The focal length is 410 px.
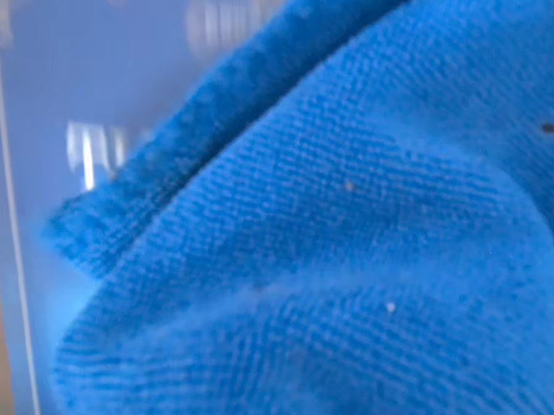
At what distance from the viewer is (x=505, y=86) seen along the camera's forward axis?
0.225 feet

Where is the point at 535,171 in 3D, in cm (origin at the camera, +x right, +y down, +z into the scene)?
(4.9, -0.6, 6.9)

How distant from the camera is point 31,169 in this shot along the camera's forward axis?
12.4 centimetres

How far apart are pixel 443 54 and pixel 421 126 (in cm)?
1.3

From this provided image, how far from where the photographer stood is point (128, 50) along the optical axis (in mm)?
106

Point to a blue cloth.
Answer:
(374, 205)

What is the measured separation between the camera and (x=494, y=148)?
0.071 metres

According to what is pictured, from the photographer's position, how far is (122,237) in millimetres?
99

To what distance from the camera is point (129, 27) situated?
10.5cm

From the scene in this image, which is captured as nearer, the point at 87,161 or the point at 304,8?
the point at 304,8

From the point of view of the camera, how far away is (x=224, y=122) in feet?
0.299

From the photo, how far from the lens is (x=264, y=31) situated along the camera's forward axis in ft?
0.287

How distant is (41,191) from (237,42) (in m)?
0.066

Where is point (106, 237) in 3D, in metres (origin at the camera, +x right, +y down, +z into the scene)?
(-0.035, 0.006, 0.101)

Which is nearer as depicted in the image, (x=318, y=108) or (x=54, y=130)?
(x=318, y=108)

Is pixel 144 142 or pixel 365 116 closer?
pixel 365 116

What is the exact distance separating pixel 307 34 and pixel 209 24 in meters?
0.025
